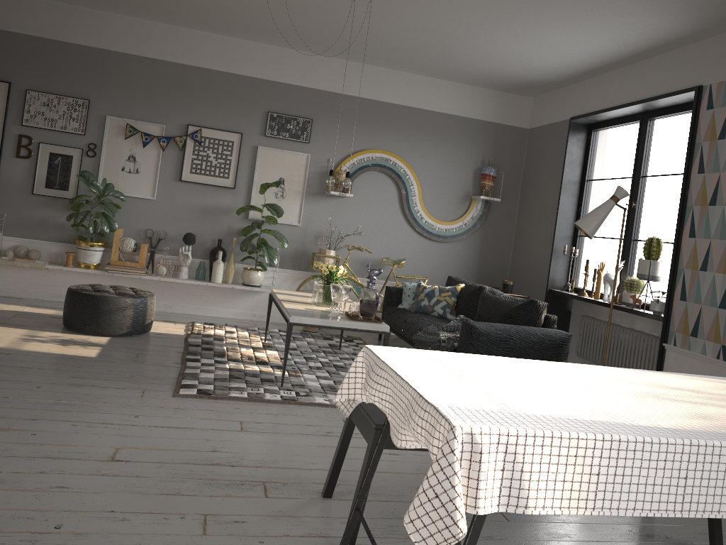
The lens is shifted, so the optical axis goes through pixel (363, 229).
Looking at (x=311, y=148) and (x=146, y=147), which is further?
(x=311, y=148)

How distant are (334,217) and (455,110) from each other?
1912 mm

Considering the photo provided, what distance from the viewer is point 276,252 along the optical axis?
6919 mm

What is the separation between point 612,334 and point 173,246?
14.7 feet

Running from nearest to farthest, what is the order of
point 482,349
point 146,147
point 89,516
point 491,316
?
point 89,516
point 482,349
point 491,316
point 146,147

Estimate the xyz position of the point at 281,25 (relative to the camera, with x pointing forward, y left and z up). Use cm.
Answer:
(609, 79, 197)

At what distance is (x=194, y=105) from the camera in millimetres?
6666

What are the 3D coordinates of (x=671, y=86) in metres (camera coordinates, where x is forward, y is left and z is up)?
(5.23, -2.58, 1.19)

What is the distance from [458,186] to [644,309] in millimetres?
2794

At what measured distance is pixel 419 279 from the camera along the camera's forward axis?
24.0 ft

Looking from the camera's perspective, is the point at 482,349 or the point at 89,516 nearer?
the point at 89,516

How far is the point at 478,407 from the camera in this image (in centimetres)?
150

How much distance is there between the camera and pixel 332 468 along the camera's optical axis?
8.79ft

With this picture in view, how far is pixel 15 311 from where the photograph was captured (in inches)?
222

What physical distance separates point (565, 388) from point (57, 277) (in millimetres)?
5885

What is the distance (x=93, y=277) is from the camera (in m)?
6.49

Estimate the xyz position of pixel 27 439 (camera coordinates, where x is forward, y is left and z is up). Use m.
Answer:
(2.87, 1.54, -0.96)

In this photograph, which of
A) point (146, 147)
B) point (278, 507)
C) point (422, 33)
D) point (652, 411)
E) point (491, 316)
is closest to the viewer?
point (652, 411)

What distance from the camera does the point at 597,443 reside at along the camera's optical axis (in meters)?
1.40

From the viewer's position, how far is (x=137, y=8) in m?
6.15

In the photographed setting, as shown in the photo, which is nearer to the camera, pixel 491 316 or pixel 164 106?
pixel 491 316

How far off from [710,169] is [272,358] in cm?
368

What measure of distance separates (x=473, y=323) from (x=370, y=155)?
9.85ft
